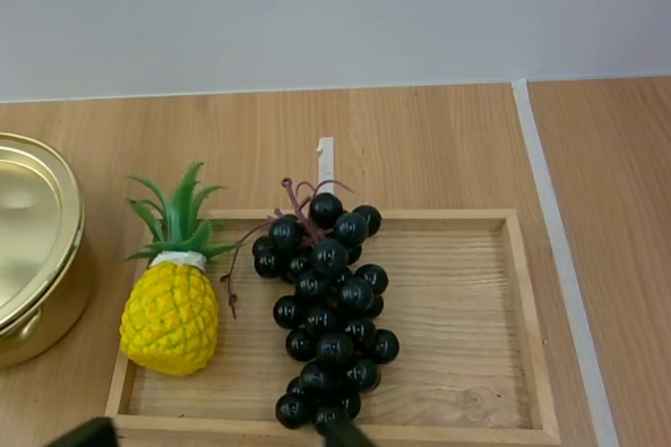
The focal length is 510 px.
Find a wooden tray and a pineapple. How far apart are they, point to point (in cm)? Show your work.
Wooden tray: pixel (464, 388), depth ≈ 31.2 cm
Pineapple: pixel (168, 322), depth ≈ 28.6 cm
Gap across the image ≈ 18.0 cm
Depth gap = 31.2 - 28.6 = 2.6 cm
Distance = sqrt(gap across the image^2 + depth gap^2) = sqrt(18.0^2 + 2.6^2) = 18.2 cm
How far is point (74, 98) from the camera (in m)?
0.472
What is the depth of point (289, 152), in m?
0.420
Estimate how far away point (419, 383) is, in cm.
31.6
